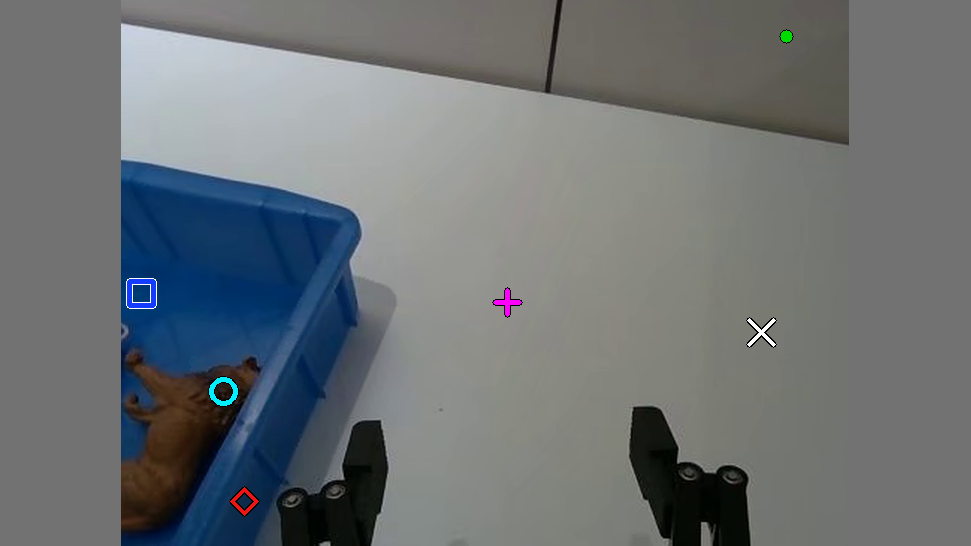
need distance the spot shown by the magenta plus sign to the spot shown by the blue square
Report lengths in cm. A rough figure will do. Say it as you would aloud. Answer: twenty-two centimetres
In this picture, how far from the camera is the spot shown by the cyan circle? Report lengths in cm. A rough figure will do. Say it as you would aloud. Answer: twenty-eight centimetres
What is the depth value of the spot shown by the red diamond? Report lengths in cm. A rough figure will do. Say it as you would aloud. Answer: twenty-four centimetres
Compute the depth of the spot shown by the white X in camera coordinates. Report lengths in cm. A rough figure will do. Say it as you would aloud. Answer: thirty-four centimetres
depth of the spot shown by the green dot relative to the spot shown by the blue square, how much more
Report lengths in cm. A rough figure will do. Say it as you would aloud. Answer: six centimetres
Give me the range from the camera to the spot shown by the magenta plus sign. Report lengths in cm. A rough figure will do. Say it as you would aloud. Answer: thirty-five centimetres
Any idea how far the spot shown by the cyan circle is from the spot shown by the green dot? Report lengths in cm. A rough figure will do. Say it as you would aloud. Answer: forty-two centimetres
